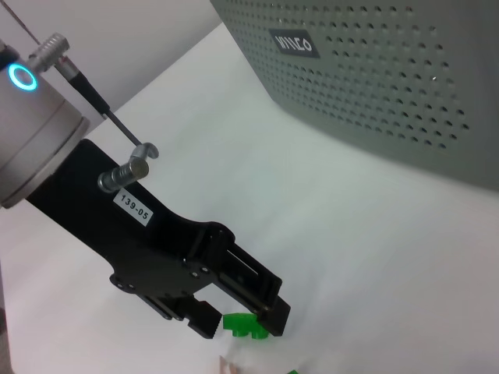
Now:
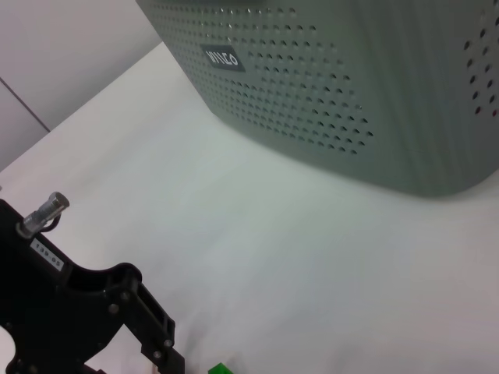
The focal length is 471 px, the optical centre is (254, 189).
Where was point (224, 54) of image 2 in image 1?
[296, 39]
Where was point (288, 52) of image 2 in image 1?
[375, 36]
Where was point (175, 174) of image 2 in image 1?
[236, 164]
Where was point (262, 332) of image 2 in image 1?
[338, 338]
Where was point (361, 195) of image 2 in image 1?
[446, 193]
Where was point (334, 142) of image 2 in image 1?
[418, 134]
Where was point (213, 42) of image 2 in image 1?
[285, 26]
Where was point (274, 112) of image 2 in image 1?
[349, 101]
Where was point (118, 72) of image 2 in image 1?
[173, 59]
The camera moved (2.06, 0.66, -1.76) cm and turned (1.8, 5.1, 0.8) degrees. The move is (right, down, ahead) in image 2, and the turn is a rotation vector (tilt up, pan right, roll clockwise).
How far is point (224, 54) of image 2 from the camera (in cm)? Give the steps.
Match in image 1: (296, 39)
Lens distortion: small
With the camera's turn undone = (296, 39) rotated by (-1.8, -5.1, -0.8) degrees = (252, 55)
Disparity in x = 252 - 224 = 28 px
Pixels from centre = 252 - 254 = -2 px
Depth = (focal length * move right - pixels from centre * move ahead) / disparity = (471 * 2.06 - (-2) * (-1.76)) / 28 = (970.26 - 3.52) / 28 = 966.74 / 28 = 34.5 cm
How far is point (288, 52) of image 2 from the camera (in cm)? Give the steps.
Match in image 1: (375, 36)
Lens distortion: small
With the camera's turn undone = (375, 36) rotated by (-1.8, -5.1, -0.8) degrees = (328, 53)
Disparity in x = 328 - 288 = 40 px
Pixels from centre = 328 - 254 = 74 px
Depth = (focal length * move right - pixels from centre * move ahead) / disparity = (471 * 2.06 - 74 * (-1.76)) / 40 = (970.26 - (-130.24)) / 40 = 1100.5 / 40 = 27.5 cm
